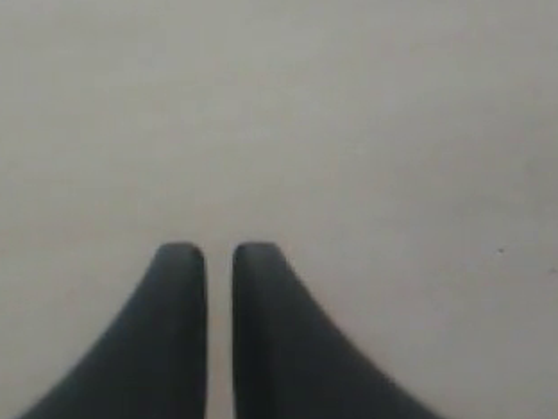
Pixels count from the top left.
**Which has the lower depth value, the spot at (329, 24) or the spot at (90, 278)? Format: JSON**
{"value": "spot at (90, 278)"}

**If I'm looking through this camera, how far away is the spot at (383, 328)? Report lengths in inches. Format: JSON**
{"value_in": 14.0}

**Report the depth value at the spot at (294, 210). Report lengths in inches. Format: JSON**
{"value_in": 16.4}

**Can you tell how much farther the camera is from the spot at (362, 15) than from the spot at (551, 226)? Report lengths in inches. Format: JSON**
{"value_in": 6.4}

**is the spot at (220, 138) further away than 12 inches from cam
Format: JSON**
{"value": true}

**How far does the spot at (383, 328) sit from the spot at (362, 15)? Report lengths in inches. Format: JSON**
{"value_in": 10.2}

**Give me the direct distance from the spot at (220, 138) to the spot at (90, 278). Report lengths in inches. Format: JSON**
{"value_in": 4.4}

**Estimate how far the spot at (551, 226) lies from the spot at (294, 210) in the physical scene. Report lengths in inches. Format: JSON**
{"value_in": 4.4}

